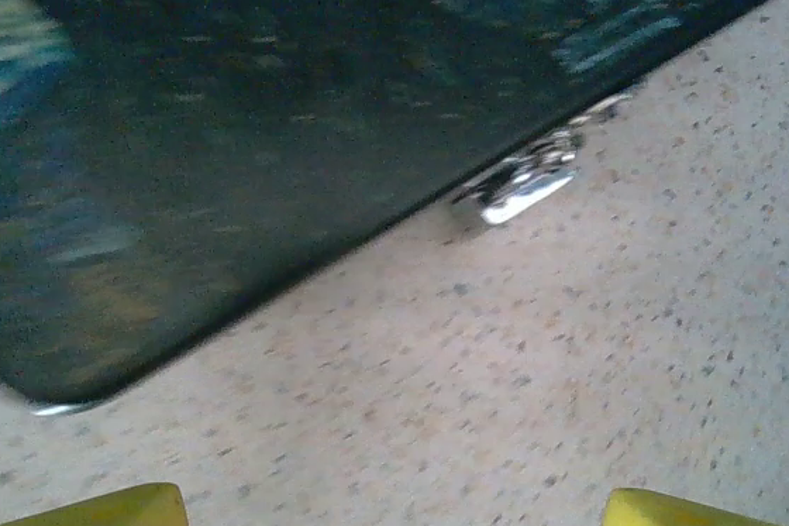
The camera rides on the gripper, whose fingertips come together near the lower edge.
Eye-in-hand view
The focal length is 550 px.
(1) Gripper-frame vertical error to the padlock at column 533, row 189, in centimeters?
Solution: up by 3.4
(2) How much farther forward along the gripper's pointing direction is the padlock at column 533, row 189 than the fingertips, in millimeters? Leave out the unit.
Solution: 88
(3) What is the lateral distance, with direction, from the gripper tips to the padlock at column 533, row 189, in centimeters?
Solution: right by 3.9
